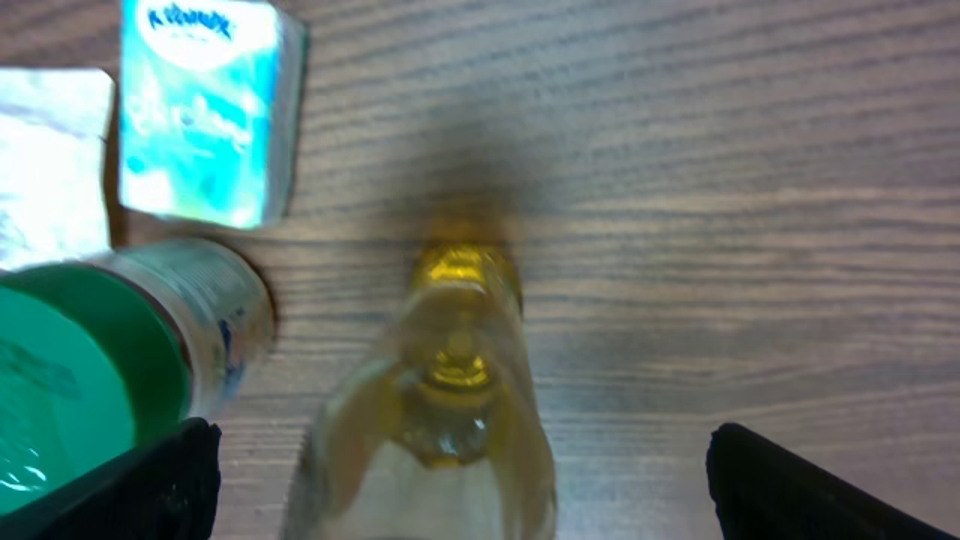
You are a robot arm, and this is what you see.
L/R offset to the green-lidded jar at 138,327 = 9.0 cm left
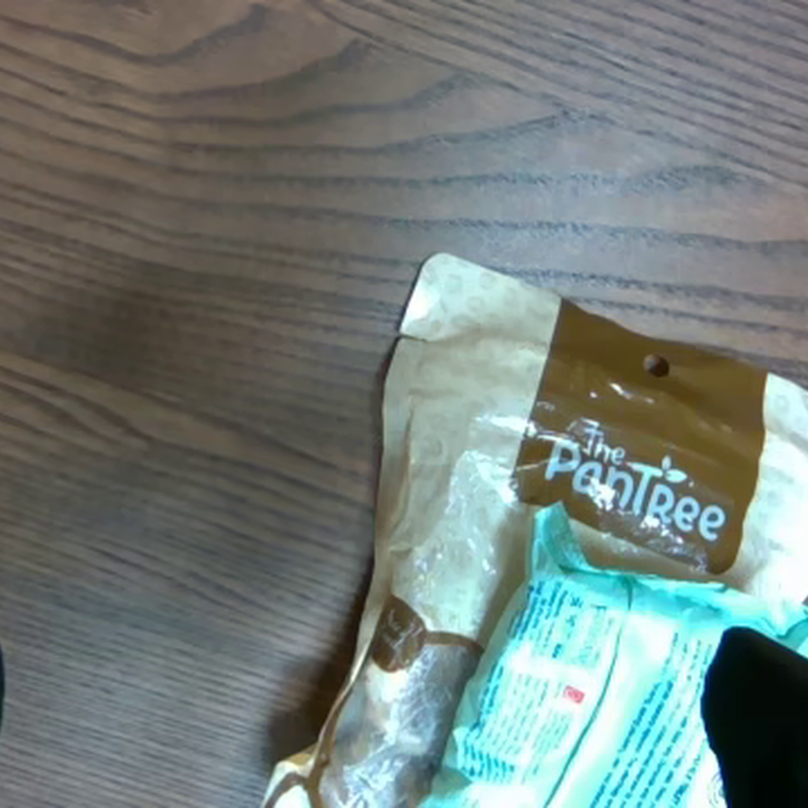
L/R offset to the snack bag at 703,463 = 10.6 cm right
